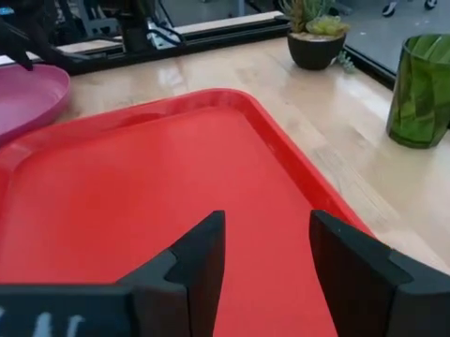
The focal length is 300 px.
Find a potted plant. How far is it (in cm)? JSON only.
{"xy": [320, 29], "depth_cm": 50.4}
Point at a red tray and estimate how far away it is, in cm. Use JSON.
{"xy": [97, 188], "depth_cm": 35.0}
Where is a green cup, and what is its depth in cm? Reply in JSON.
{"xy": [429, 109], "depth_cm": 33.8}
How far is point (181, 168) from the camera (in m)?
0.37
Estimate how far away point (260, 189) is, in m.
0.34
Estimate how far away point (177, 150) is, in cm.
39.6
